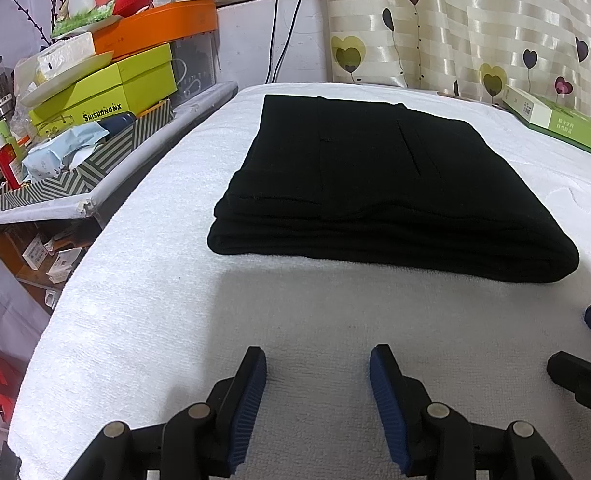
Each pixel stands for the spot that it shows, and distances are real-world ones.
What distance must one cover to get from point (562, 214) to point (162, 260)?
32.2 centimetres

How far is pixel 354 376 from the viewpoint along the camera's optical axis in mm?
113

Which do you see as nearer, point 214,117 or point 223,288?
point 223,288

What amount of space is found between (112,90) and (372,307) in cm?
45.4

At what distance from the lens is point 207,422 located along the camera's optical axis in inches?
2.67

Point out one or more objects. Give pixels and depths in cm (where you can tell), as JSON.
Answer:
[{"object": "yellow-green box", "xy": [113, 90], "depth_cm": 34.1}, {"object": "heart-patterned curtain", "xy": [514, 18]}, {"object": "cluttered side shelf", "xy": [94, 186], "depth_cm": 29.9}, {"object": "orange box", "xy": [162, 27]}, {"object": "green box", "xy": [567, 123]}, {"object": "black pants", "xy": [383, 186], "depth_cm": 15.6}]

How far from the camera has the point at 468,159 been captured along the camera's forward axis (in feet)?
0.64

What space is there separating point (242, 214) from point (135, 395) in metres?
0.11

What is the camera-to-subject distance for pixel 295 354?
0.12 meters

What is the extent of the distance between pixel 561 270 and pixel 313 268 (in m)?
0.15

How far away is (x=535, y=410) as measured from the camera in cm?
8.4

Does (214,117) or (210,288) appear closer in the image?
(210,288)

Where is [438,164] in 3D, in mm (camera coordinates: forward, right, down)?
(185, 97, -55)

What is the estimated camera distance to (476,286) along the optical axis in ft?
0.46

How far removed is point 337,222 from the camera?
0.484 ft

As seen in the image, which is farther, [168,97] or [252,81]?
[252,81]

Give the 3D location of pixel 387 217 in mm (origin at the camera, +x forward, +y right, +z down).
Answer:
(141, 45, -12)

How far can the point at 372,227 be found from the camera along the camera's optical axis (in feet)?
0.47
